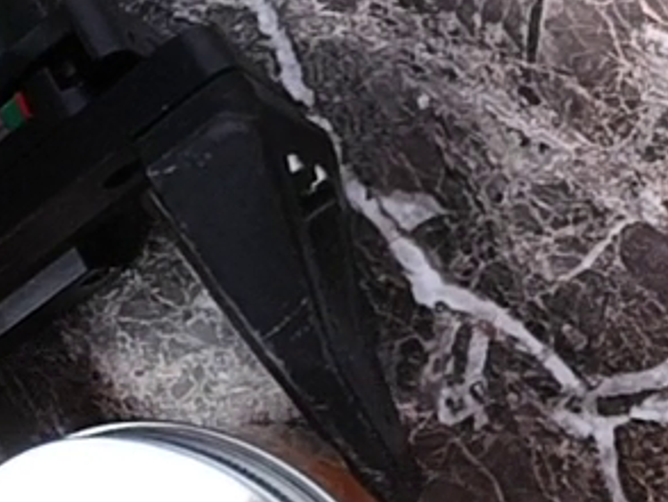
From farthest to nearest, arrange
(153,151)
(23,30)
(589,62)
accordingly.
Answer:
(589,62) > (23,30) > (153,151)

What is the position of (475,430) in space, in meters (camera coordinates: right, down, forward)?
(0.029, 0.037, 0.157)

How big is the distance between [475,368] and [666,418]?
0.135 feet

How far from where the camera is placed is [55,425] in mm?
186

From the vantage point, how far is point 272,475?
0.109m

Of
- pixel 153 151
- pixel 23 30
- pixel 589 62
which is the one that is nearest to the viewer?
pixel 153 151

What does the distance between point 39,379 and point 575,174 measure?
0.139 metres

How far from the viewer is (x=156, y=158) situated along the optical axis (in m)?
0.112

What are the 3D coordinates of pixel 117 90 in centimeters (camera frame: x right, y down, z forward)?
(-3.3, -2.4, 11.3)

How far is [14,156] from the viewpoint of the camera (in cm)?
11.5

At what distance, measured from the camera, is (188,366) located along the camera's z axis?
178 millimetres

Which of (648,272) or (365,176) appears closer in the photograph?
(648,272)

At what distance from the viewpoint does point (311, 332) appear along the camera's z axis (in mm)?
119

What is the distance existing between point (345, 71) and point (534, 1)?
0.047 metres

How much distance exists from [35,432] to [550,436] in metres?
0.125

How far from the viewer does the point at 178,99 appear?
0.363ft

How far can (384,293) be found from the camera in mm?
168

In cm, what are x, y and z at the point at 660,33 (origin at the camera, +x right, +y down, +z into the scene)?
(7.2, -4.6, 15.7)

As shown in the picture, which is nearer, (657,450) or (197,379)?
(657,450)

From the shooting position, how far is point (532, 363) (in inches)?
6.15

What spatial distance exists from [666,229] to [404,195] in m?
0.057

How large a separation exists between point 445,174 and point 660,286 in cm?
5.2

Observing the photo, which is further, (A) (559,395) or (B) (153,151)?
(A) (559,395)
